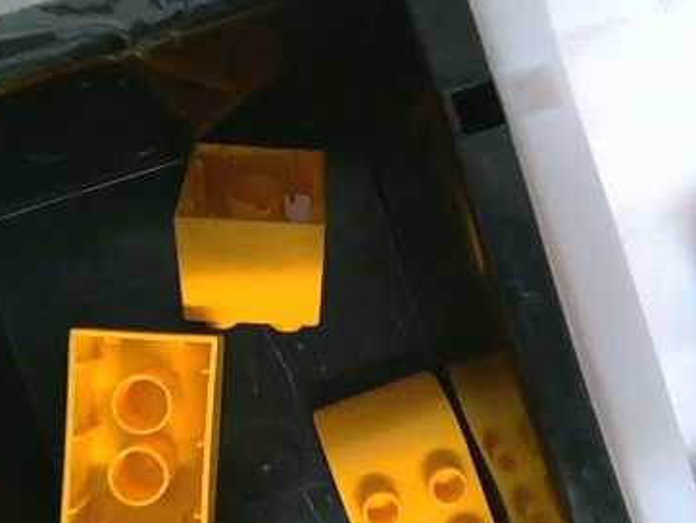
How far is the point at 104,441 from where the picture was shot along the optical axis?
6.48 inches

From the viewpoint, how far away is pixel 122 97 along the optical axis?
138mm

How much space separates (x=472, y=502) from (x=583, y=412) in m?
0.061

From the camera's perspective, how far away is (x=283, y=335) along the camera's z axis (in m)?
0.190

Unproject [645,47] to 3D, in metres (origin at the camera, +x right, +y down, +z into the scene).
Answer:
(0.077, -0.055, 0.201)

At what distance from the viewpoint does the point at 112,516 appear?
0.162 meters

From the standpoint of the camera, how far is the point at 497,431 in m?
0.147

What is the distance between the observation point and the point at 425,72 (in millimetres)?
121

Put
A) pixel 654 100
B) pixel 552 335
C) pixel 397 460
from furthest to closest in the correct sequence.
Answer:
pixel 654 100 > pixel 397 460 > pixel 552 335

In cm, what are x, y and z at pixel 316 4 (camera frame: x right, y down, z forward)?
(-0.5, -4.1, 12.7)

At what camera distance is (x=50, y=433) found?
184mm

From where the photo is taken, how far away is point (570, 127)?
12.0 cm

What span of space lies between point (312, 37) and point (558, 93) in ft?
0.149

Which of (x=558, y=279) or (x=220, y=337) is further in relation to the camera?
(x=220, y=337)

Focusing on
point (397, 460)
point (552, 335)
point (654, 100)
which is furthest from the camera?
point (654, 100)

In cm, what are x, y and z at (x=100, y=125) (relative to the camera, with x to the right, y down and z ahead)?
(-4.7, -2.5, 14.8)

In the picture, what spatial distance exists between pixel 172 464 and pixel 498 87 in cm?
10.4

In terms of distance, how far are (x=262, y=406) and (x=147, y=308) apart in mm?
37

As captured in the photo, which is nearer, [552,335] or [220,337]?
[552,335]

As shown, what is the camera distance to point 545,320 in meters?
0.118

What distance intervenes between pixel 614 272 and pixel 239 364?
101mm
